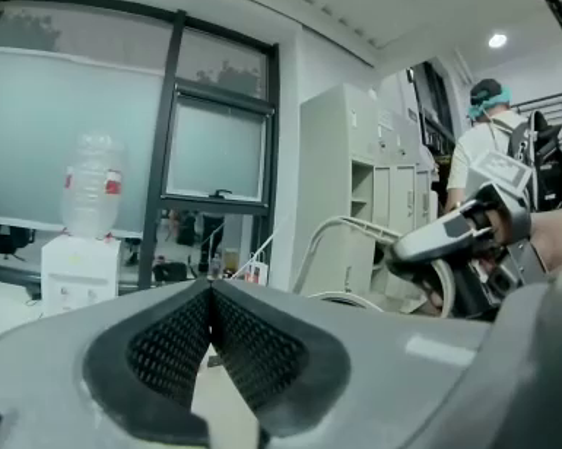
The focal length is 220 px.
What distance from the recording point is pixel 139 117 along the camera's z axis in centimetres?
117.6

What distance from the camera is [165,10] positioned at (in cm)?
108.5

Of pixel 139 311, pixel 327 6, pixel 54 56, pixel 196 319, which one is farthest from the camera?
pixel 327 6

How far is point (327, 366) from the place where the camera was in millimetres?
61

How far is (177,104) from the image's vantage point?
131.5 cm

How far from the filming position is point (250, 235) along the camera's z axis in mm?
2009

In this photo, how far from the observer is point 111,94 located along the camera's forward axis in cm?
102.7

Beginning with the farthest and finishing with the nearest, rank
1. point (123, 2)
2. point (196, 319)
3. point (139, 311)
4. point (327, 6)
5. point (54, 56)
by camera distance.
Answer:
point (327, 6) > point (123, 2) > point (54, 56) > point (196, 319) > point (139, 311)

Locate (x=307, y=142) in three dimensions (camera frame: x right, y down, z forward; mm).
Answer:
(208, -579, 1551)

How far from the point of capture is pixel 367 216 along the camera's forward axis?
150.7cm

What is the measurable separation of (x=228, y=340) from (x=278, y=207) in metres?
1.725

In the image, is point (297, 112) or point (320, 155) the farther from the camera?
point (297, 112)

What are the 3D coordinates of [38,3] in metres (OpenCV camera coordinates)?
(-1.769, -1.686, 0.448)

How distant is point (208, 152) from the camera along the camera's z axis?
1524 millimetres

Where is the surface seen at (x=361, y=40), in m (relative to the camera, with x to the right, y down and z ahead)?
(1.068, -1.984, 2.030)

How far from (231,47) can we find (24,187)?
81.39 inches

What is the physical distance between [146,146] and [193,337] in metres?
1.547

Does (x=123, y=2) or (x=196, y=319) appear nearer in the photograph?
(x=196, y=319)

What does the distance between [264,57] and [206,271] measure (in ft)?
6.883

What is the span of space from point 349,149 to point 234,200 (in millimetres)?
885

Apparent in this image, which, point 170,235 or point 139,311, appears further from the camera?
point 170,235

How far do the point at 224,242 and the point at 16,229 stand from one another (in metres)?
1.625

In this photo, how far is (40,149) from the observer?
0.809m
